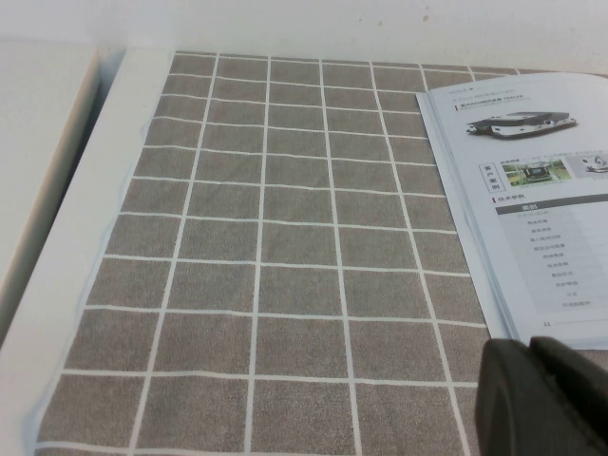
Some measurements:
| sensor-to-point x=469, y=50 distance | 57 cm |
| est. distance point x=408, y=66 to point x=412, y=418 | 40 cm |
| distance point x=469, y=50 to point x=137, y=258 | 40 cm |
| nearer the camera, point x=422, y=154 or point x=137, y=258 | Point x=137, y=258 |
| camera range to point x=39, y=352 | 29 cm |
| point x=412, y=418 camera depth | 28 cm |
